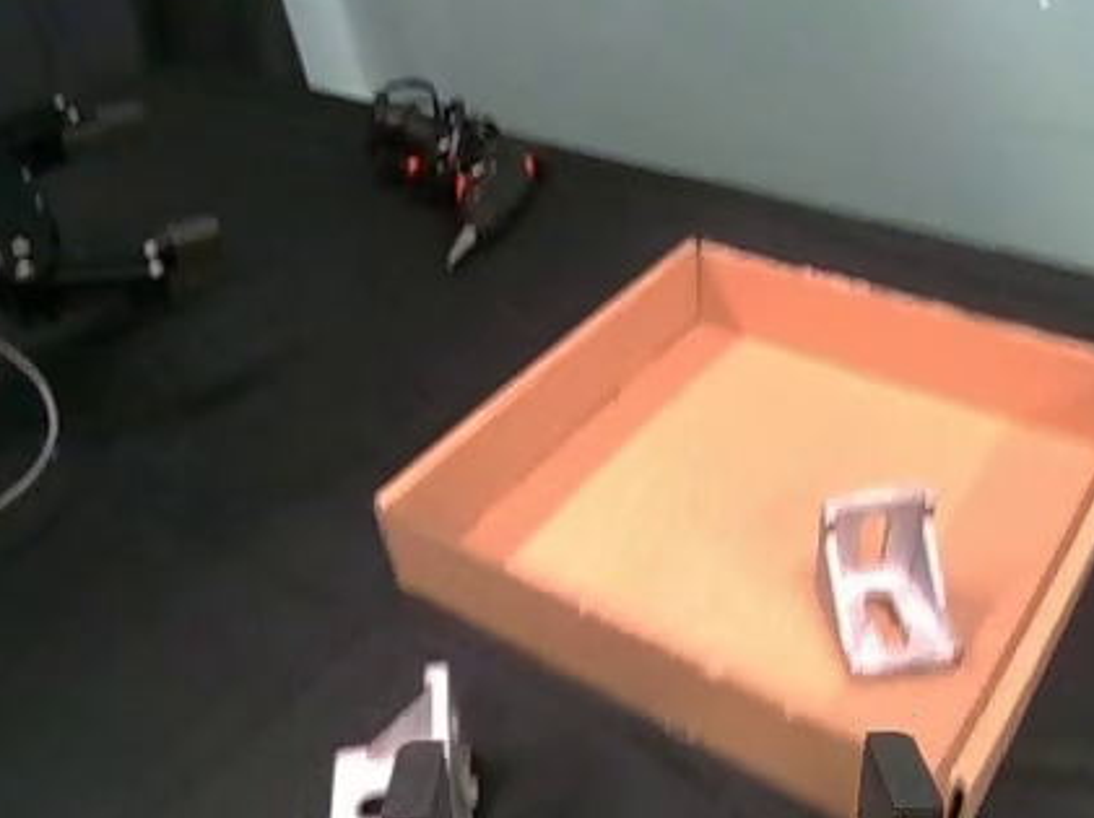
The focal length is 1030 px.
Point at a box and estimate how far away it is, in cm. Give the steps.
Position in the image: (617, 515)
Edges: (524, 371), (1063, 621)
Span in the image = sqrt((1063 - 524)**2 + (621 - 371)**2) = 594 px
True span ~ 20.3 cm
Depth = focal length * true span / span in the image = 1030 * 20.3 / 594 = 35.2 cm
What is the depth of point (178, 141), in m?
0.71
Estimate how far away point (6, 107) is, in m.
0.84
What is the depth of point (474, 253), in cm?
55.3
